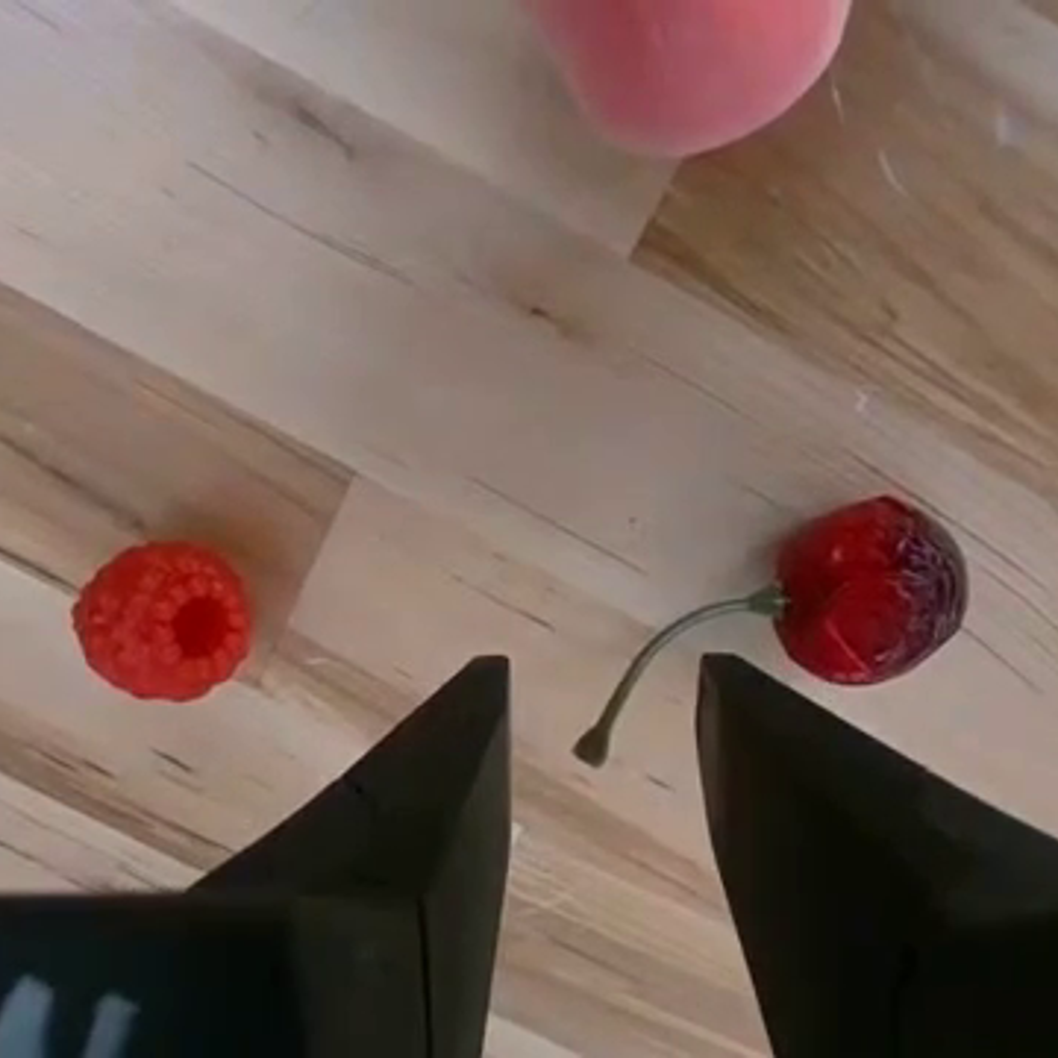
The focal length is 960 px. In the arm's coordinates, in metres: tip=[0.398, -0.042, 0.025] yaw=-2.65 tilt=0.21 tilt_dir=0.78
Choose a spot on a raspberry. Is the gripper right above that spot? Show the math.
Raspberry: pixel (163, 621)
Where the gripper would land: (645, 572)
Error right in the picture: about -0.063 m
Error up in the picture: about -0.004 m
Picture right, in the arm's axes = (cos(yaw), sin(yaw)) = (cos(-2.65), sin(-2.65)) = (-0.882, -0.472)
Picture up, in the arm's axes = (-sin(yaw), cos(yaw)) = (0.472, -0.882)
Move = error right * picture right + error up * picture up = -0.063 * (-0.882, -0.472) + (-0.004) * (0.472, -0.882) = (0.054, 0.033) m
Target = tip + move = (0.398, -0.042) + (0.054, 0.033) = (0.452, -0.009) m
Distance to move = sqrt(0.054^2 + 0.033^2) = 0.063 m
Lined up (within 0.02 m)? 0.063 >= 0.02, so no
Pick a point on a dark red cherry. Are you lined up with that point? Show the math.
Dark red cherry: pixel (868, 592)
Where the gripper would land: (645, 572)
Error right in the picture: about 0.029 m
Error up in the picture: about 0.005 m, after correcting for the viewing angle (in raw pixels, the point is below the landing spot)
Picture right, in the arm's axes = (cos(yaw), sin(yaw)) = (cos(-2.65), sin(-2.65)) = (-0.882, -0.472)
Picture up, in the arm's axes = (-sin(yaw), cos(yaw)) = (0.472, -0.882)
Move = error right * picture right + error up * picture up = 0.029 * (-0.882, -0.472) + 0.005 * (0.472, -0.882) = (-0.023, -0.018) m
Target = tip + move = (0.398, -0.042) + (-0.023, -0.018) = (0.375, -0.060) m
Distance to move = sqrt((-0.023)^2 + (-0.018)^2) = 0.029 m
Lined up (within 0.02 m)? 0.029 >= 0.02, so no
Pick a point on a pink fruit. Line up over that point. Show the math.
Pink fruit: pixel (692, 45)
Where the gripper would land: (645, 572)
Error right in the picture: about 0.003 m
Error up in the picture: about 0.067 m
Picture right, in the arm's axes = (cos(yaw), sin(yaw)) = (cos(-2.65), sin(-2.65)) = (-0.882, -0.472)
Picture up, in the arm's axes = (-sin(yaw), cos(yaw)) = (0.472, -0.882)
Move = error right * picture right + error up * picture up = 0.003 * (-0.882, -0.472) + 0.067 * (0.472, -0.882) = (0.029, -0.061) m
Target = tip + move = (0.398, -0.042) + (0.029, -0.061) = (0.427, -0.103) m
Distance to move = sqrt(0.029^2 + (-0.061)^2) = 0.068 m
Already lined up (within 0.02 m)? 0.068 >= 0.02, so no
